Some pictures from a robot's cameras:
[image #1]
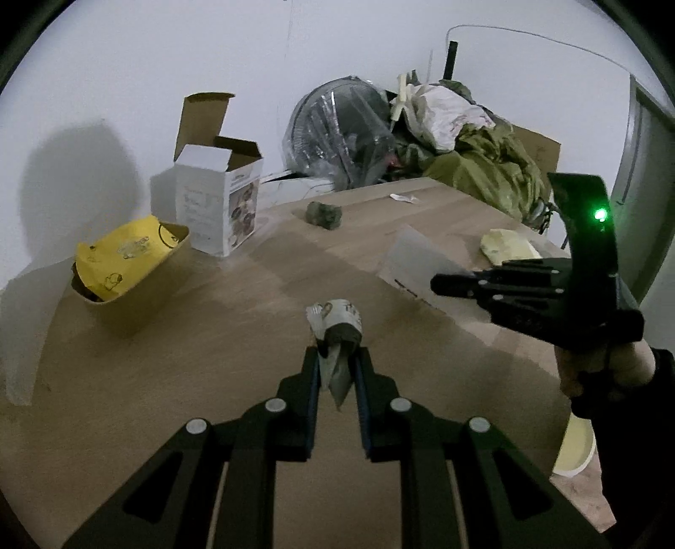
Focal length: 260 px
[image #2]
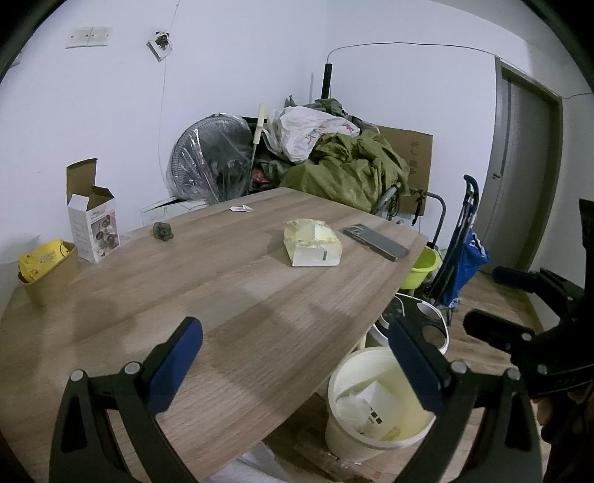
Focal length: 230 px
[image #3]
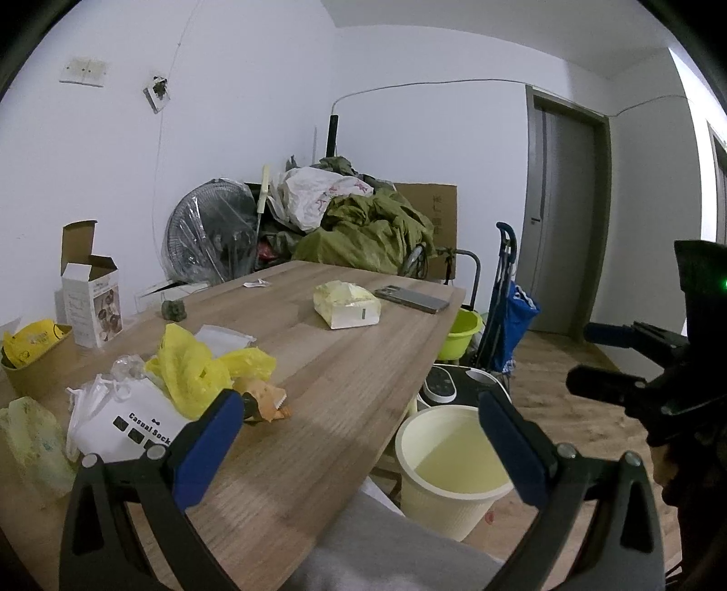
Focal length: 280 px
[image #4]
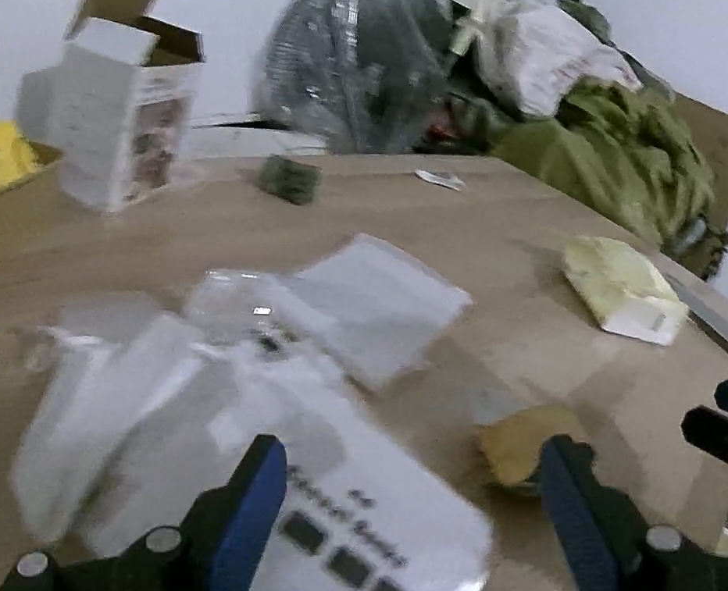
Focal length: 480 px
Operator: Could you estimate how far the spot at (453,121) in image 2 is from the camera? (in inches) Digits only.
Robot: 51.9
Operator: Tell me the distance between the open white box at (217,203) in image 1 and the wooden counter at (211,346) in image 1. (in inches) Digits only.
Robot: 6.8
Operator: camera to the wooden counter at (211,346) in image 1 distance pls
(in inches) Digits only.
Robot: 9.0
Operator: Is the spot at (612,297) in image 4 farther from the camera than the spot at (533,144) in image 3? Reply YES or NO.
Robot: NO.
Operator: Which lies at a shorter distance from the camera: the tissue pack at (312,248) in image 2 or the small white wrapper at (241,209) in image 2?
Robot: tissue pack
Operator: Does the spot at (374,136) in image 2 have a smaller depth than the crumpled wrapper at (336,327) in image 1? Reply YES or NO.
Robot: NO.
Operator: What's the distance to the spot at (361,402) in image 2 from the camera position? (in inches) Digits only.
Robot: 15.4
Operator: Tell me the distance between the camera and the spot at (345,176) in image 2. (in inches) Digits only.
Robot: 32.3
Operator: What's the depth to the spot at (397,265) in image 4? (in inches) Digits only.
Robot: 15.5
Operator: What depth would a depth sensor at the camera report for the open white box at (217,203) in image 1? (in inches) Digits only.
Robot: 11.2
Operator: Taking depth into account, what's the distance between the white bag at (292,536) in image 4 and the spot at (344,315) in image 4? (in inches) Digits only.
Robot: 7.5
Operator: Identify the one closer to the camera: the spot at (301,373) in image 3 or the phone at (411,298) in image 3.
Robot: spot at (301,373) in image 3
